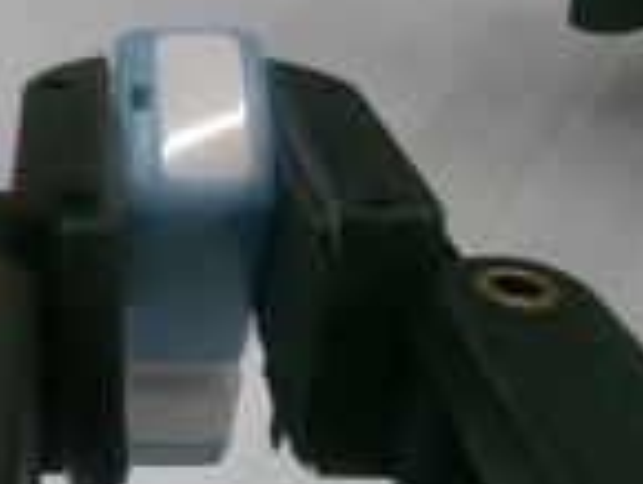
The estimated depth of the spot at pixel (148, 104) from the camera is 0.102 meters.
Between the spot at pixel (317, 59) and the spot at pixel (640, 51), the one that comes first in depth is the spot at pixel (317, 59).
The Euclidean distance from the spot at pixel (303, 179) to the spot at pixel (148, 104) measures 0.020 meters.
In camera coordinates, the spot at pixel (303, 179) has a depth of 0.094 meters.
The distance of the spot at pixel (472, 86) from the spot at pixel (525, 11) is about 0.065 meters.
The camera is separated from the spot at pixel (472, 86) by 0.349 meters.
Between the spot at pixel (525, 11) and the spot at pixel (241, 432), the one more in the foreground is the spot at pixel (241, 432).
